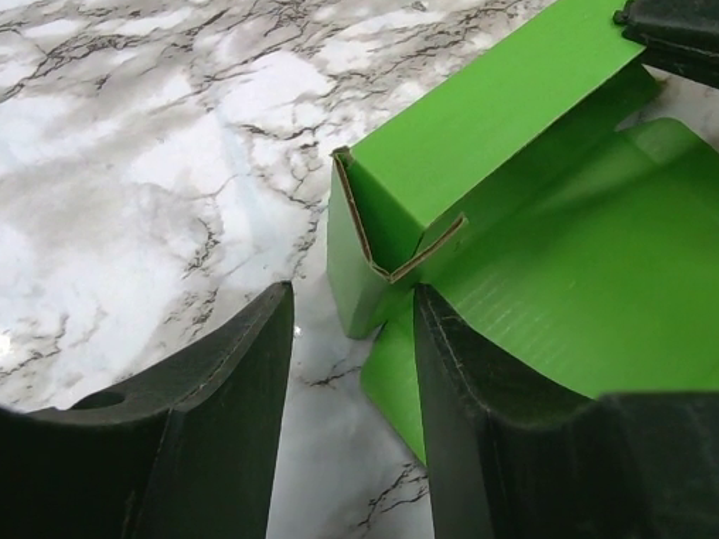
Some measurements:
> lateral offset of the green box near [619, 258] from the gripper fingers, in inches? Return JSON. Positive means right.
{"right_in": 3.6}
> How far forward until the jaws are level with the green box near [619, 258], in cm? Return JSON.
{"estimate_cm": 3.4}
